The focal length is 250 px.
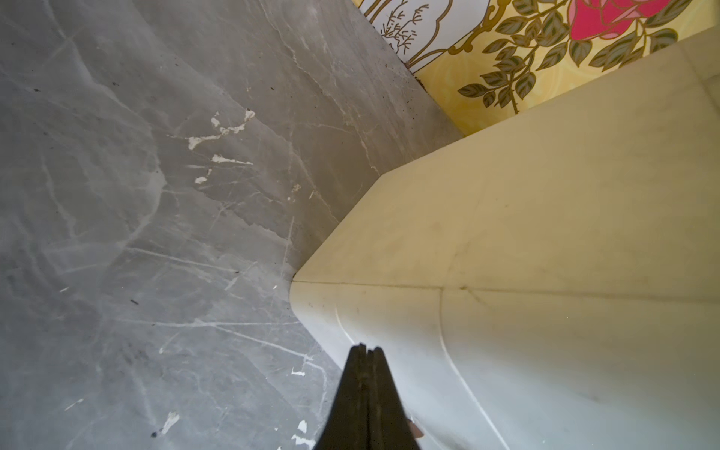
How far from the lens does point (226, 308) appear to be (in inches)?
7.29

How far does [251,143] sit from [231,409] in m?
0.191

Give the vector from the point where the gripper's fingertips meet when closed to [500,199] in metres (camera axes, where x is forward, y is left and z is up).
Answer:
(0.018, -0.062, 0.058)

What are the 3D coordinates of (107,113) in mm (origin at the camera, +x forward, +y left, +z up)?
(160, 163, 63)

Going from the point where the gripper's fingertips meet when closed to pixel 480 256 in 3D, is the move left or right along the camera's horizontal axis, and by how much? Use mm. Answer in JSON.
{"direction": "right", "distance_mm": 45}

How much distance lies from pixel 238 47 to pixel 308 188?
0.423 ft

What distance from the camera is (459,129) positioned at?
47.9 centimetres

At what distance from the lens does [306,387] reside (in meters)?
0.213

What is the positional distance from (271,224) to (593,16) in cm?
42.8

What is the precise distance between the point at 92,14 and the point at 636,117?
0.302 m

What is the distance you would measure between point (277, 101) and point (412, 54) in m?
0.255

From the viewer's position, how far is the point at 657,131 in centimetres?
8.8

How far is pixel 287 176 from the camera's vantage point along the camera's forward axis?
0.231m

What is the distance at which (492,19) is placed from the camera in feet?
1.065

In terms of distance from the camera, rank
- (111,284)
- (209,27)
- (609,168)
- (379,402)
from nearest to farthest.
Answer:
1. (379,402)
2. (609,168)
3. (111,284)
4. (209,27)

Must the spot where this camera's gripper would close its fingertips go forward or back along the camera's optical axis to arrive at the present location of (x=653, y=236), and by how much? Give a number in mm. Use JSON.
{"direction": "back", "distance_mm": 29}

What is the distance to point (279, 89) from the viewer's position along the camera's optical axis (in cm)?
24.0

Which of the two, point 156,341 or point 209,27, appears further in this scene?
point 209,27

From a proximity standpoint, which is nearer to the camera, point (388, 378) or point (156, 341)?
point (388, 378)

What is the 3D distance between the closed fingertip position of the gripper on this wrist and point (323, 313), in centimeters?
7.9

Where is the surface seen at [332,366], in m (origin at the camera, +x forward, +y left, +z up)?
(0.231, 0.027, -0.128)

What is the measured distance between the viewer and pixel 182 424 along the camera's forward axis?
0.528 feet

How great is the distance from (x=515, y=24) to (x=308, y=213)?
0.350 metres

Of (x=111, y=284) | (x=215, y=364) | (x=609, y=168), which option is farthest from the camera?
(x=215, y=364)

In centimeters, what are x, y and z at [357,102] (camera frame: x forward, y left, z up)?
(30.2, 0.5, 13.0)

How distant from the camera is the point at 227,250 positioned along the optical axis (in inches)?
7.53

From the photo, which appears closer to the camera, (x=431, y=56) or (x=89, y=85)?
(x=89, y=85)
